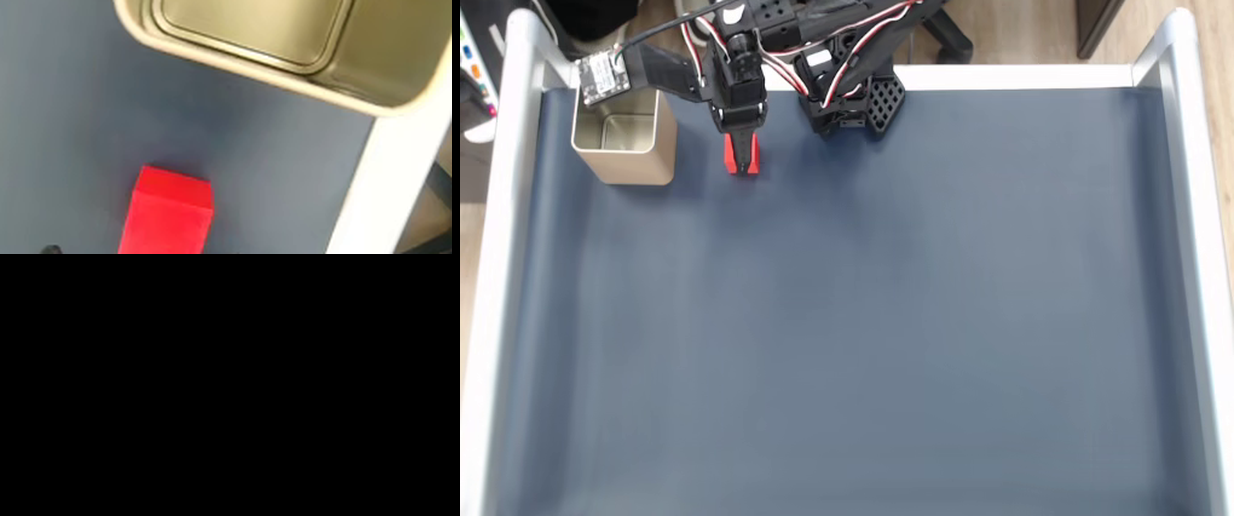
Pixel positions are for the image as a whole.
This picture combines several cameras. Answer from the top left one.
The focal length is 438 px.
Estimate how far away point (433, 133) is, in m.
0.20
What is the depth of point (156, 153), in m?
0.20
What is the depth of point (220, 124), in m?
0.20
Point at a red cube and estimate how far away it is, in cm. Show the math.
Location: (167, 221)
Edge pixels: (128, 212), (208, 232)
Apparent span = √((208 − 128)² + (232 − 212)²) = 82 px
Real span ≈ 3.2 cm
Distance = focal length × real span ÷ apparent span = 438 × 3.2 ÷ 82 = 17.1 cm
